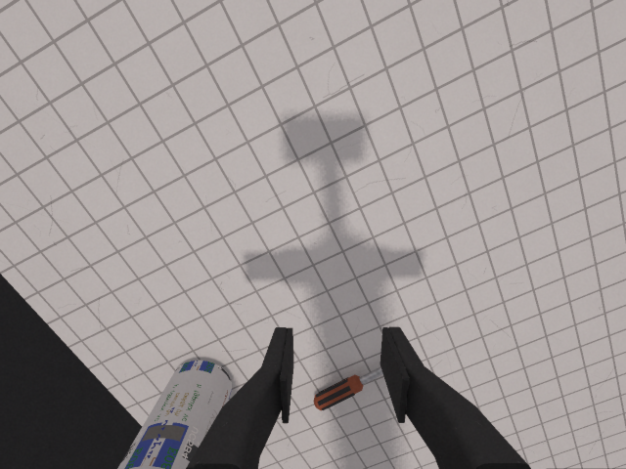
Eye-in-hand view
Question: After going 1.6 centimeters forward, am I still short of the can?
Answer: Yes.

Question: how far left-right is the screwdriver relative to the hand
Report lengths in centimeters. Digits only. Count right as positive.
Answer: 1.6

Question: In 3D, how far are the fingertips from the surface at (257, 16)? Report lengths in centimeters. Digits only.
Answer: 19.6

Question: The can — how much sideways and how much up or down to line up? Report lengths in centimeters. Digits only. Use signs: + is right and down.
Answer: [-10.2, 9.0]

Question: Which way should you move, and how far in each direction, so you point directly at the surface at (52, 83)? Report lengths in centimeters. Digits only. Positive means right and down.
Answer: [-18.0, -12.7]

